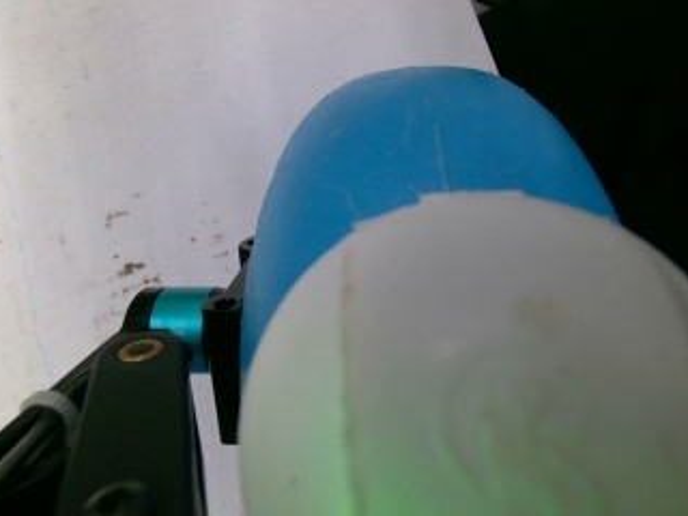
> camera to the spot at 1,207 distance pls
29.3 centimetres.
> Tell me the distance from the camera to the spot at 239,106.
28.3 centimetres.
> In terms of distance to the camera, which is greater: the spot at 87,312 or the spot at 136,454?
The spot at 87,312.
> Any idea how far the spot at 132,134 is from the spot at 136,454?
26.5 centimetres.
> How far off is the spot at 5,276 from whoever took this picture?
28.7 centimetres.
